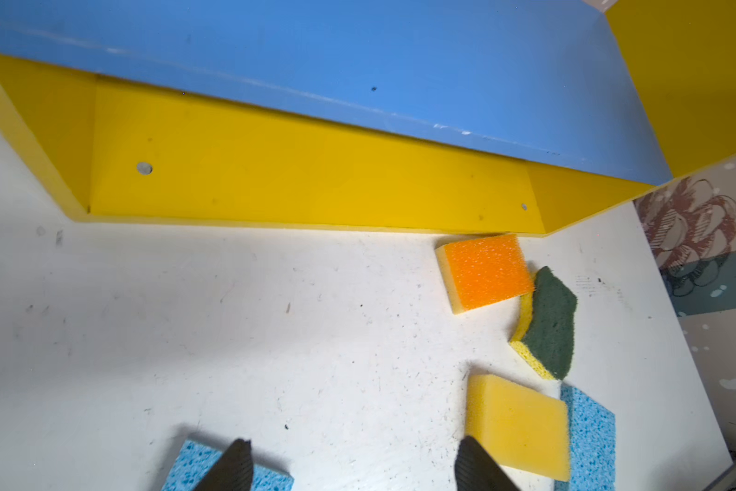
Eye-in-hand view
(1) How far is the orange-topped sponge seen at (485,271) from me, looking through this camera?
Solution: about 34.2 centimetres
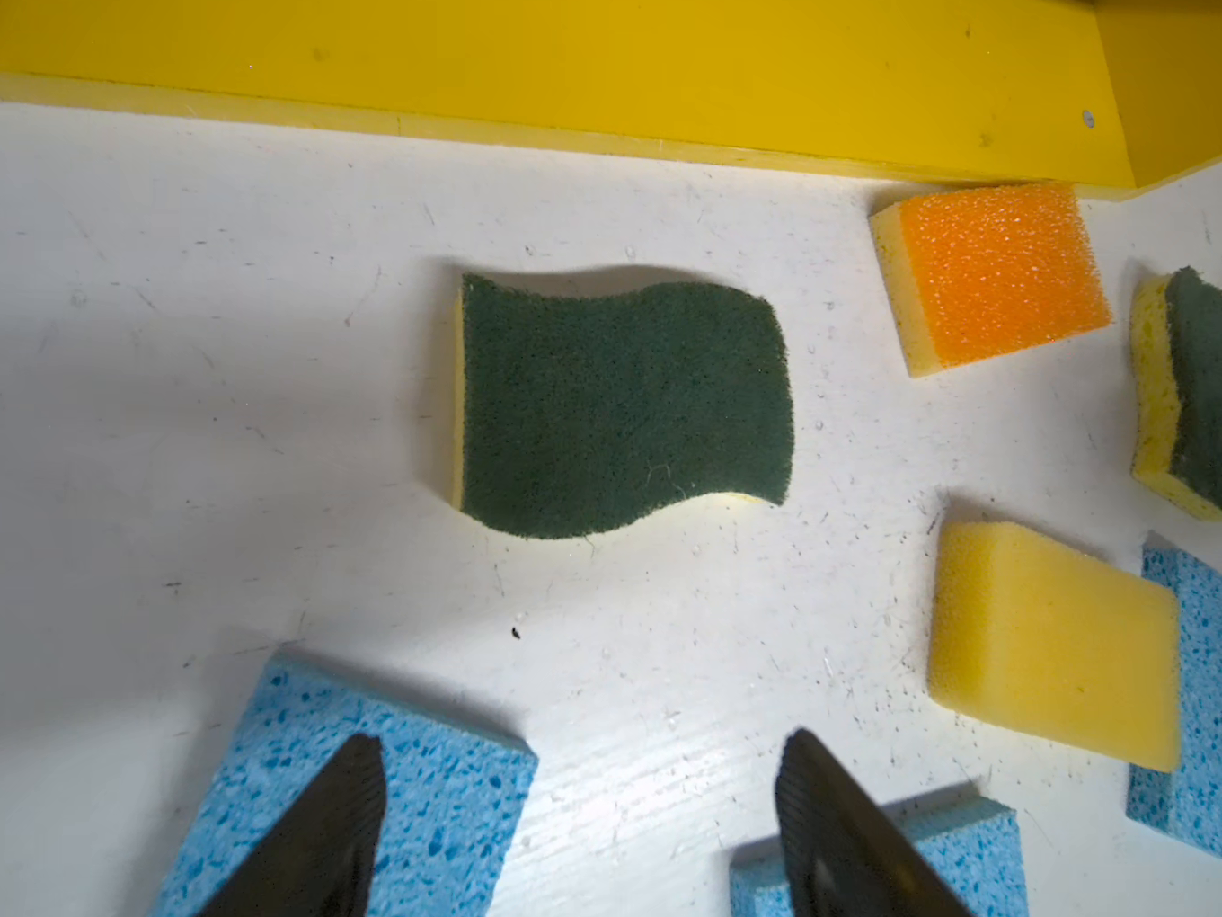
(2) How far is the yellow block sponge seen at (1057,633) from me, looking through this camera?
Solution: about 23.4 centimetres
